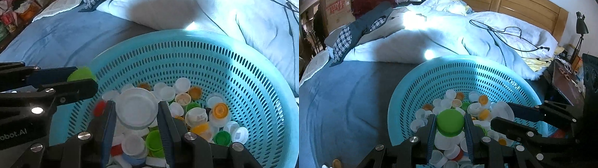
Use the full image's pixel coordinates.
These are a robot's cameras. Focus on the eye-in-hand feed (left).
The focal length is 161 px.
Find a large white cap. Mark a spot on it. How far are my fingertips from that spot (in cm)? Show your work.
Where the fingertips would meet: at (135, 108), depth: about 12.9 cm
Large white cap: at (137, 111), depth: about 11.3 cm
Ahead = object depth - fingertip depth = 11.3 - 12.9 = -1.6 cm
Right of the fingertips: about 0.1 cm
Down from the fingertips: about -0.2 cm
Distance = sqrt(ahead^2 + right^2 + down^2) = sqrt((-1.6)^2 + 0.1^2 + (-0.2)^2) = 1.6 cm
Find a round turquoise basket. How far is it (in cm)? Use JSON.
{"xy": [254, 66], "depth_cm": 22.2}
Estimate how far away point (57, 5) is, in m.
1.082
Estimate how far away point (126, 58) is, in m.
0.321
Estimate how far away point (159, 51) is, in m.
0.332
